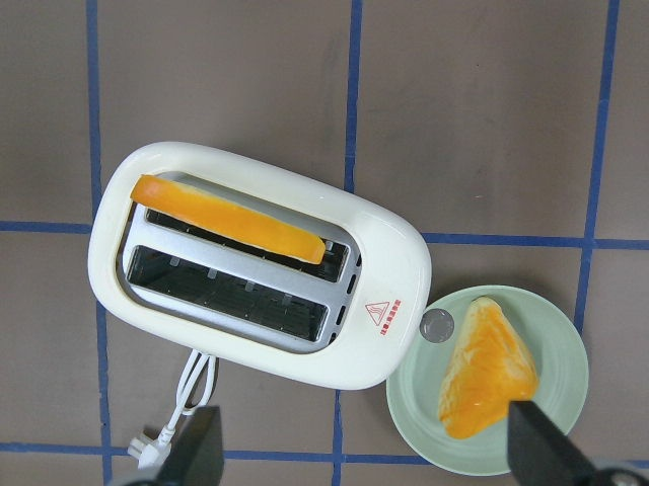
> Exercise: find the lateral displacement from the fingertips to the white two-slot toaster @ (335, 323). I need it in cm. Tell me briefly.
Approximately 0.7 centimeters to the left.
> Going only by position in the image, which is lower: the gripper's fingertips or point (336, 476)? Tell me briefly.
In the image, point (336, 476) appears lower than the gripper's fingertips.
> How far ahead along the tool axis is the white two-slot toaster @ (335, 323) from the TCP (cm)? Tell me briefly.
Something like 14.9 centimeters.
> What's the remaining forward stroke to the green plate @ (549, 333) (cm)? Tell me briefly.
Estimated 30.5 centimeters.
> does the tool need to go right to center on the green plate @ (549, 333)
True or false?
true
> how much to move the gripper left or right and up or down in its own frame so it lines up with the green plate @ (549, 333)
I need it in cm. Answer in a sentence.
Shift 21.0 centimeters to the right and 6.1 centimeters down.
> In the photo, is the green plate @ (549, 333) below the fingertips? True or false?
False.
